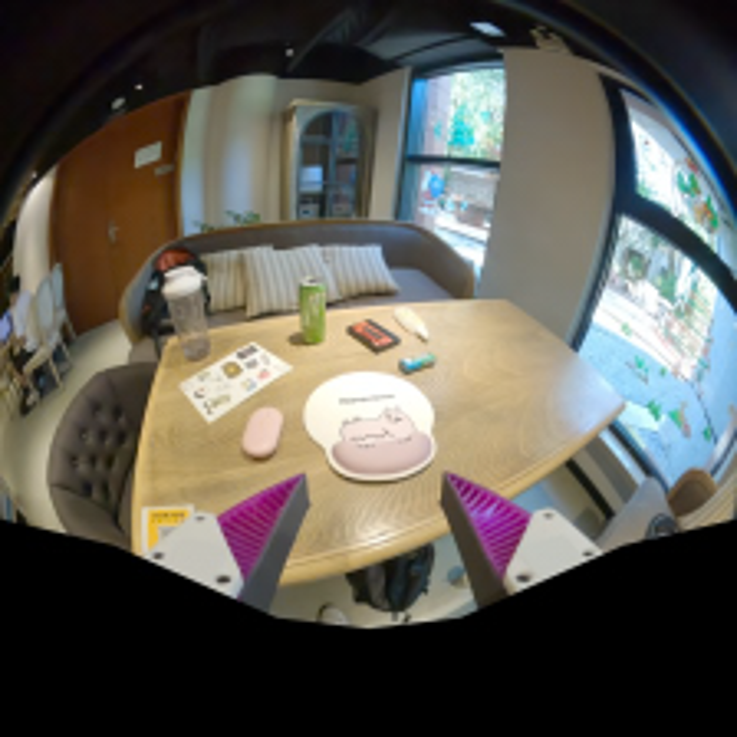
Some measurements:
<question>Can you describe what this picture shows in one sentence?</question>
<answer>A two-fingered gripper points toward a wooden table holding a cartoon mat, a green can, a clear bottle and other small items, with a cushioned sofa behind it and large windows on the right.</answer>
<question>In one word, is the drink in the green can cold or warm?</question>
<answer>Unknown</answer>
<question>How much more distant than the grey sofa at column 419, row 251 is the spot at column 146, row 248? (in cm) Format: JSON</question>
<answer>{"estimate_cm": 42.1}</answer>
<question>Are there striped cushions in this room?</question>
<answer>Yes, on the sofa.</answer>
